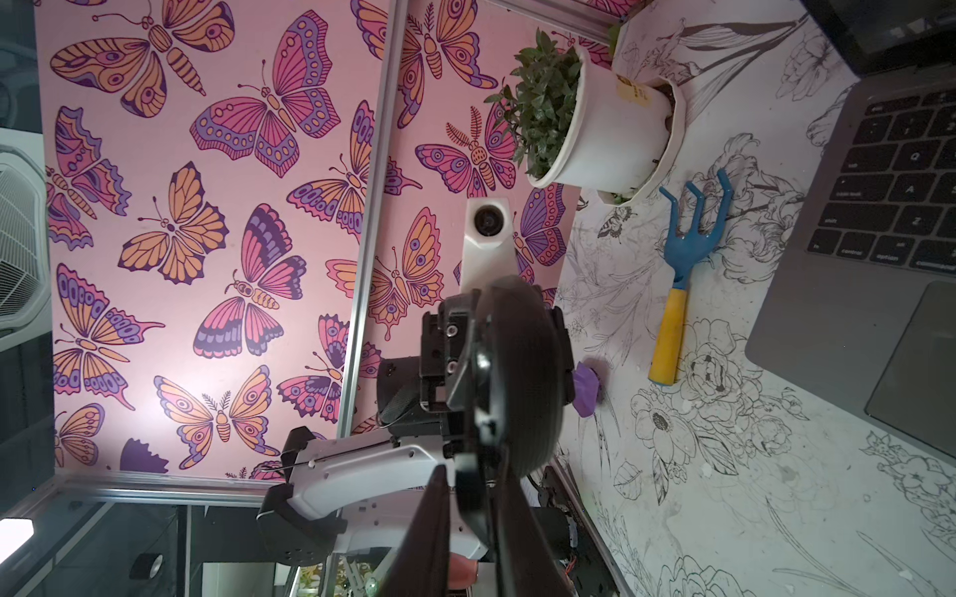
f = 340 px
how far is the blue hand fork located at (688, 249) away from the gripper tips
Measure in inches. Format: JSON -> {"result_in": 15.1}
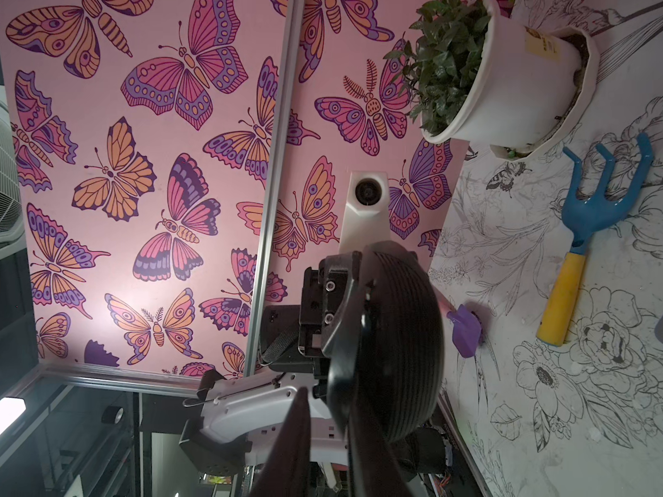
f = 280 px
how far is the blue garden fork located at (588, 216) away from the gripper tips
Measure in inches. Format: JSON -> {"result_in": 14.5}
